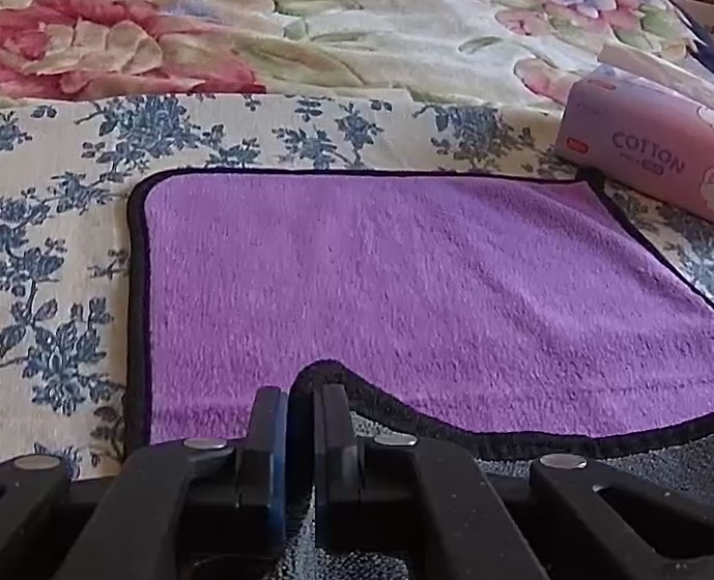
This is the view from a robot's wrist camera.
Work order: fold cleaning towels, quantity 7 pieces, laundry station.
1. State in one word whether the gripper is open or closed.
Closed
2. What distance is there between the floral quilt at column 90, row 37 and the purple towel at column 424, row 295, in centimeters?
43.9 cm
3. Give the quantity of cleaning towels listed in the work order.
7 pieces
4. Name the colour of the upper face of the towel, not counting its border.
The upper face of the towel is purple.
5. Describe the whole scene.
A black gripper is holding the edge of a dark-bordered cloth that is spread out on a flower-patterned fabric. A pack labelled "COTTON" sits to the right, and another fabric with large flowers lies in the background.
